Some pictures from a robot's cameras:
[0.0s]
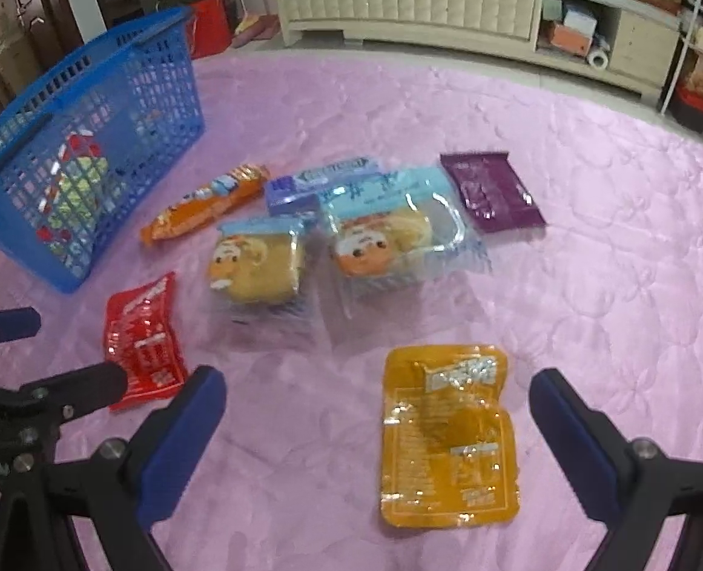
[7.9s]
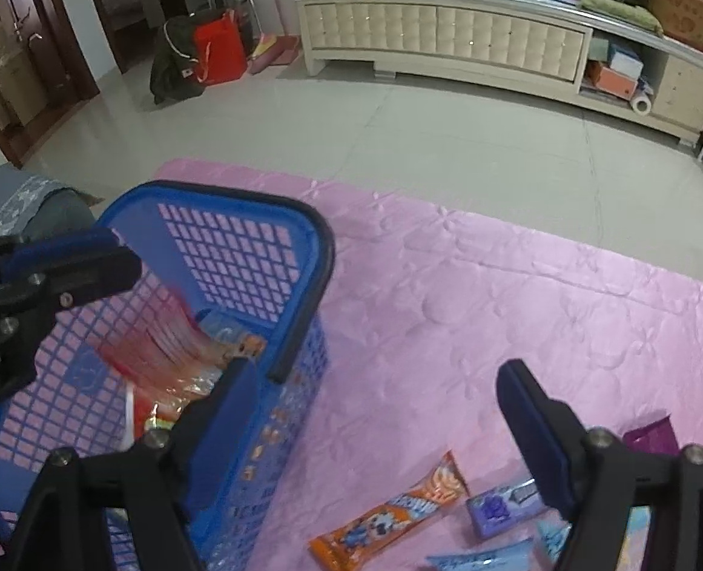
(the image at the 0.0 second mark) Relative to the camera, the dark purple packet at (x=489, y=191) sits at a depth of 226 mm.
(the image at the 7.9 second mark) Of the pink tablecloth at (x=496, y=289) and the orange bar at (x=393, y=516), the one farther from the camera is the pink tablecloth.
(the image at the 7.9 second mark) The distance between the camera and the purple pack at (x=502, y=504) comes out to 185 mm.
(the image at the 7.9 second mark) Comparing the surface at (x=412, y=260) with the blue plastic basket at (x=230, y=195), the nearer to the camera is the blue plastic basket at (x=230, y=195).
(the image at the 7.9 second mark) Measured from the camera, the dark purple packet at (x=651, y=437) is 189 mm away.
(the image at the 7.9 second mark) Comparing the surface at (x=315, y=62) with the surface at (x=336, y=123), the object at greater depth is the surface at (x=315, y=62).
